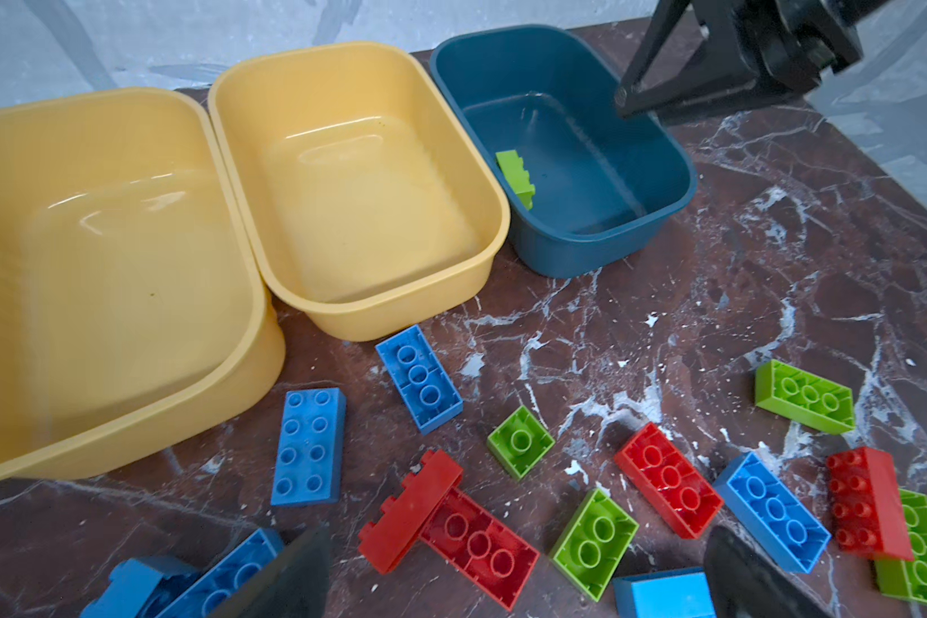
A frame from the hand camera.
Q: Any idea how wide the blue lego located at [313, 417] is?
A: 36 millimetres.
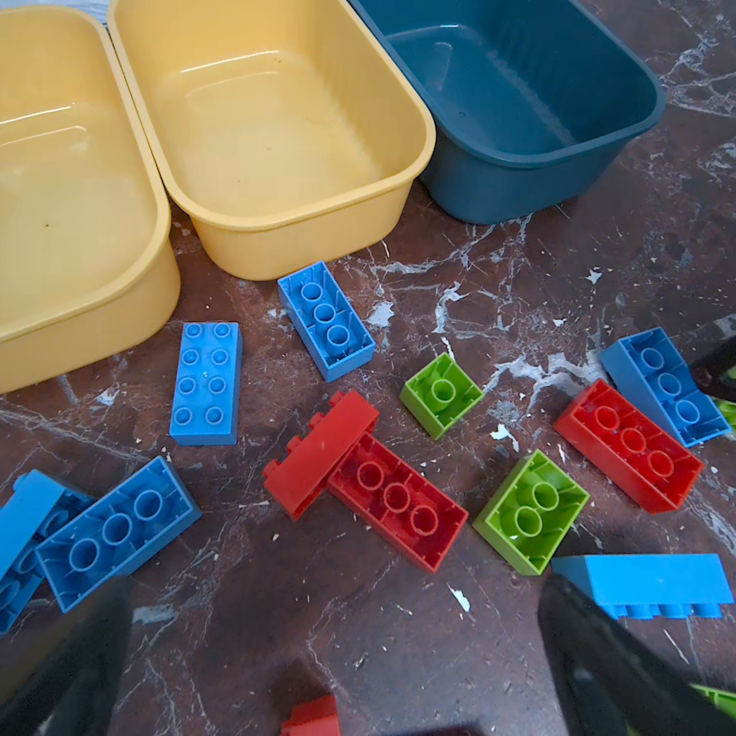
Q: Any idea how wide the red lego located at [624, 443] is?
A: 38 millimetres.
